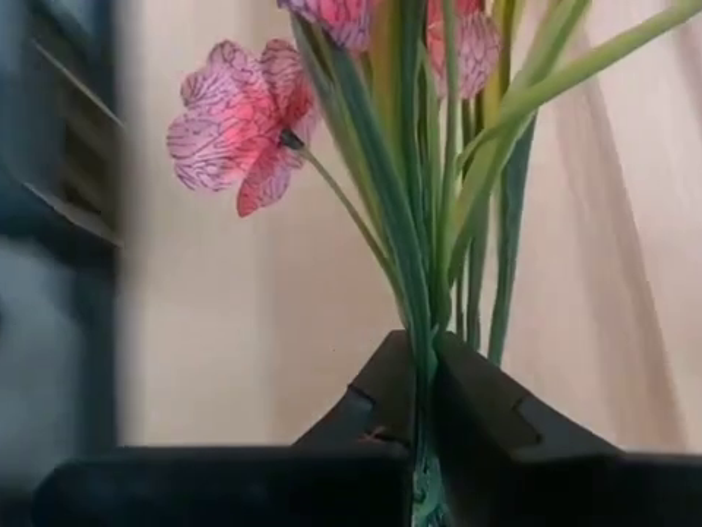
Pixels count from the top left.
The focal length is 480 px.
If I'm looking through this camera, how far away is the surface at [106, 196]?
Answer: 16.0 cm.
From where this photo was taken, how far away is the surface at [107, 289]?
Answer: 15.4 cm.
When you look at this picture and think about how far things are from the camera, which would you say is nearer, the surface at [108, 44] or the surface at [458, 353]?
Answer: The surface at [458, 353].
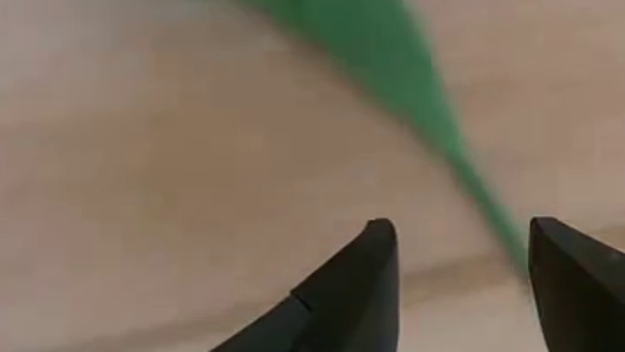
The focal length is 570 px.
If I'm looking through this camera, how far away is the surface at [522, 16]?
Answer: 14.0 cm.
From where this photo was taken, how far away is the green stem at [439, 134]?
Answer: 14.3 cm.
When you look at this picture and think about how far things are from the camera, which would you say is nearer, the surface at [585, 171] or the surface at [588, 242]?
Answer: The surface at [588, 242].
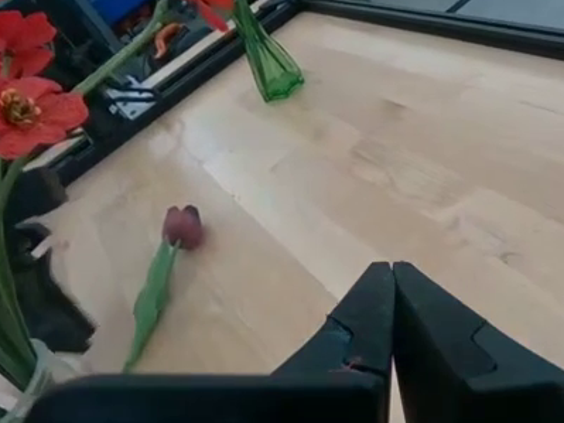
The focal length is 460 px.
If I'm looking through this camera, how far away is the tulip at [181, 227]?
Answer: 45.6 cm.
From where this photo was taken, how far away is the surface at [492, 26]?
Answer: 44.8 cm.
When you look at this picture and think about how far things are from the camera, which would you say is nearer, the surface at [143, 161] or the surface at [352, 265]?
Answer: The surface at [352, 265].
